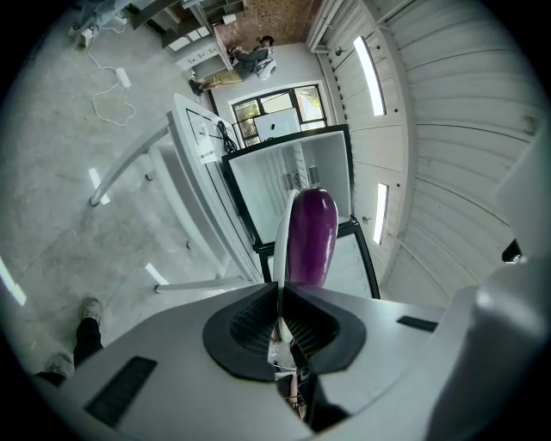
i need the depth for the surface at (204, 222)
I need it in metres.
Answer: 0.584 metres.
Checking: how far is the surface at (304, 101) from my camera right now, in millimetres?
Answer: 2573 millimetres.
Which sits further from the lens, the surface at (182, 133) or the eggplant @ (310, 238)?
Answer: The surface at (182, 133).
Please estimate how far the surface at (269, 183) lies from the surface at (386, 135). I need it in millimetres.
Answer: 2397 millimetres.
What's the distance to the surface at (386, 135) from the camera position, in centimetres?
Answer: 157.2 centimetres.
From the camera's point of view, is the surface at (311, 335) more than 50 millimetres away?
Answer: Yes.
